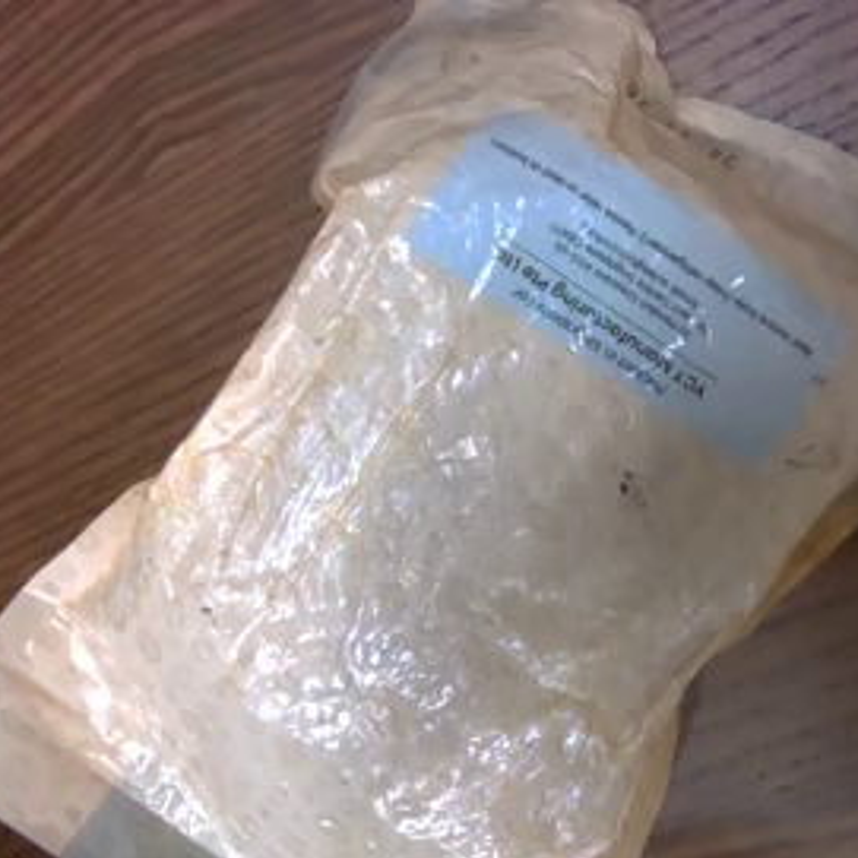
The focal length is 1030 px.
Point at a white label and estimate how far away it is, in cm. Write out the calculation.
Location: (574, 242)
Edge pixels: (453, 168), (812, 389)
Size in the image = √((812 - 453)² + (389 - 168)²) = 422 px
Physical size ≈ 7.6 cm
Depth = focal length · physical size / size in the image = 1030 · 7.6 / 422 = 18.5 cm
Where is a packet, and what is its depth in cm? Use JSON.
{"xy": [637, 334], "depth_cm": 18.7}
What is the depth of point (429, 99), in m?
0.190
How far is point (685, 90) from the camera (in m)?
0.208
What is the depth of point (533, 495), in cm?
19.5
